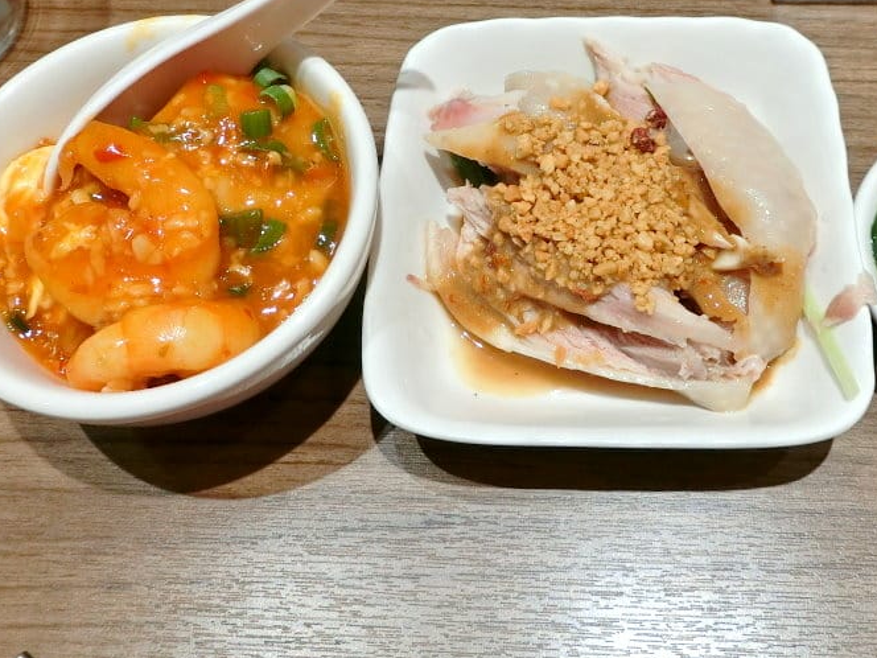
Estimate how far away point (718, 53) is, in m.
0.264
